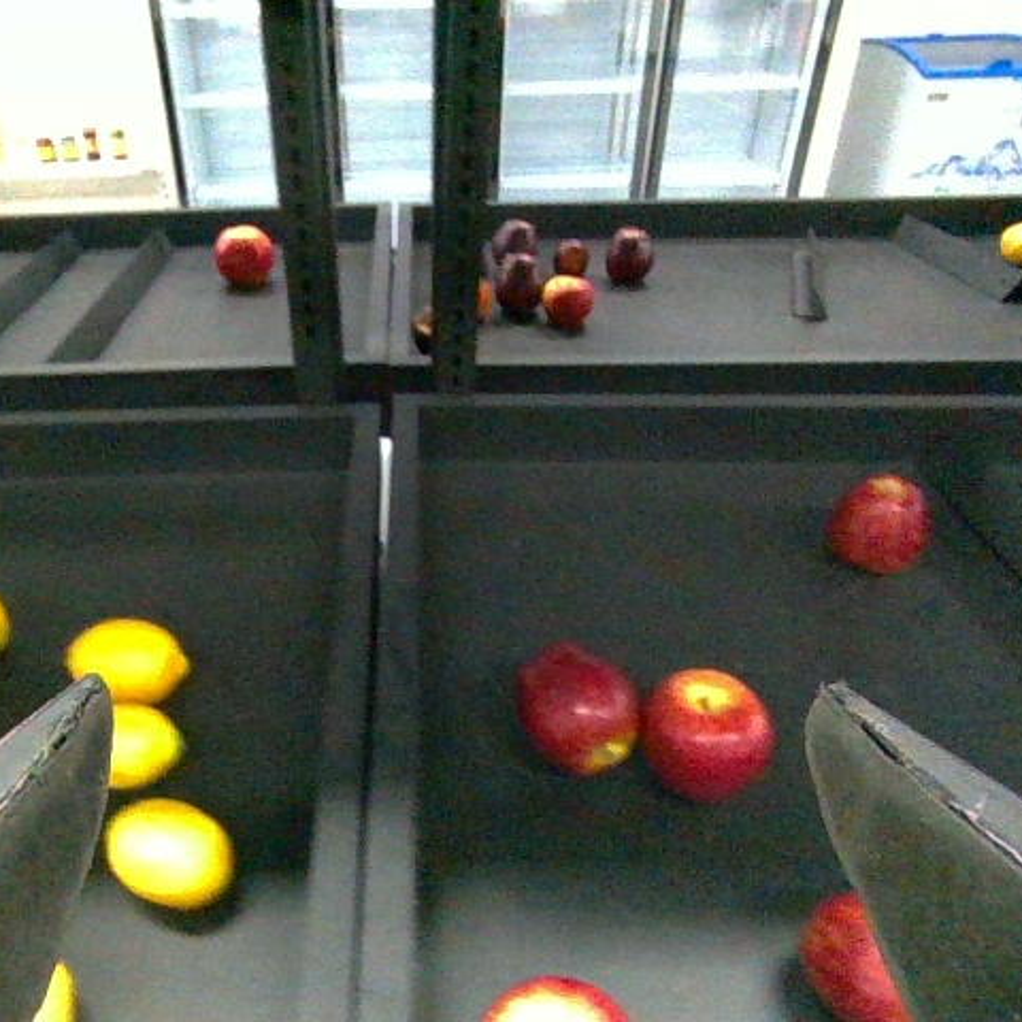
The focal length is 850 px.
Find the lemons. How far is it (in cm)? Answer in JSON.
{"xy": [128, 658], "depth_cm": 61.6}
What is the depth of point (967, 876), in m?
0.076
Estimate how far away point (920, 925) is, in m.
0.082
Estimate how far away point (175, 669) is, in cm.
63.4
